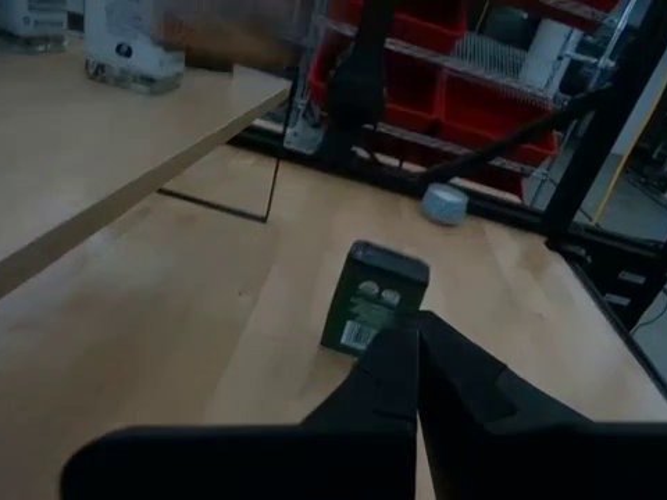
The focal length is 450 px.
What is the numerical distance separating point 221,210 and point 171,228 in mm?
70

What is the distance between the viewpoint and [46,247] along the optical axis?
0.136 meters

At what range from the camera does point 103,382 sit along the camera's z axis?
27.1cm

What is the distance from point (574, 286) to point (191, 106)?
50.4 centimetres

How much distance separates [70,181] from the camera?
0.532ft

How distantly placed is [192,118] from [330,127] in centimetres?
43.3

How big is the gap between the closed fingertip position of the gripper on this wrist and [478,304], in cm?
37.3

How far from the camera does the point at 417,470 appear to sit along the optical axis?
0.265m

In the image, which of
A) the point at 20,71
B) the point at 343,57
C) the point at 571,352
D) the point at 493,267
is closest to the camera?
the point at 20,71

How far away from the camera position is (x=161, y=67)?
0.270 metres

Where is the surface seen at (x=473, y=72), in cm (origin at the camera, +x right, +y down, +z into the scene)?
(65.9, -83.6, 207.0)

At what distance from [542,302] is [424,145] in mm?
1739

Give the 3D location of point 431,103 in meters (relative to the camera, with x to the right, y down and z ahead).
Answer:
(0.476, -0.709, 2.145)

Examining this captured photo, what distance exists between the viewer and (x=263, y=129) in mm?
754

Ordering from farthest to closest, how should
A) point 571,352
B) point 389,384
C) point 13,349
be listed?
point 571,352 > point 13,349 > point 389,384

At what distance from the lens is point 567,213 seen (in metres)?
0.679

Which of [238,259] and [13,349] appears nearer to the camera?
[13,349]

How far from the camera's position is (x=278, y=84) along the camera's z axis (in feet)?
1.355

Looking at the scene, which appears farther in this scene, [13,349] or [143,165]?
[13,349]

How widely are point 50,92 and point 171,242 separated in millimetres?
197

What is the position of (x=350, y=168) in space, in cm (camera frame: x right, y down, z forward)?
(2.8, -12.4, 69.0)

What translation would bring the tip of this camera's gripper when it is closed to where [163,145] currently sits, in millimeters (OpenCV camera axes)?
(-97, -68, 104)

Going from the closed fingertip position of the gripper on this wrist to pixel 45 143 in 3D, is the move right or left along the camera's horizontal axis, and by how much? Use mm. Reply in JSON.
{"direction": "left", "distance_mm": 131}

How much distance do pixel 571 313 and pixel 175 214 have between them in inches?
17.53

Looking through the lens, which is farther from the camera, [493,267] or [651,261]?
[651,261]

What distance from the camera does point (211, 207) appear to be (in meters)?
0.497

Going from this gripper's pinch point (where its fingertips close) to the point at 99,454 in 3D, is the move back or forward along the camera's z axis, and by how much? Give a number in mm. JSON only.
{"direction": "back", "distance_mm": 71}
